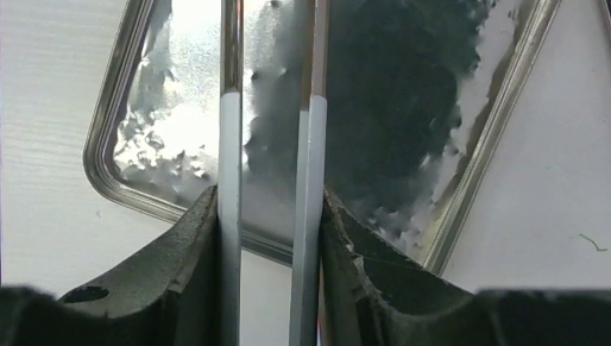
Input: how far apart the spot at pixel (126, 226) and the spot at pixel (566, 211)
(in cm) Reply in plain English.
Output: The distance separating the spot at pixel (126, 226) and the spot at pixel (566, 211) is roughly 22.4 cm.
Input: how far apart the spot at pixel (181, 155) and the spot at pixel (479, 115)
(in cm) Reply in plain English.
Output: The distance separating the spot at pixel (181, 155) and the spot at pixel (479, 115) is roughly 14.8 cm.
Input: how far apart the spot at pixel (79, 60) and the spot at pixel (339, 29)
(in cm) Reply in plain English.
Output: The distance separating the spot at pixel (79, 60) and the spot at pixel (339, 29) is roughly 12.8 cm.
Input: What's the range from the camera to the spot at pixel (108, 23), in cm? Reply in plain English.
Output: The camera is separated from the spot at pixel (108, 23) by 24.0 cm.
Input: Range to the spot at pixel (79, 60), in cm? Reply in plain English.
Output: The distance between the lens and the spot at pixel (79, 60) is 24.3 cm.
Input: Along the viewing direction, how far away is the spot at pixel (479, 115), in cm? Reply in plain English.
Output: The distance between the lens and the spot at pixel (479, 115) is 25.5 cm.
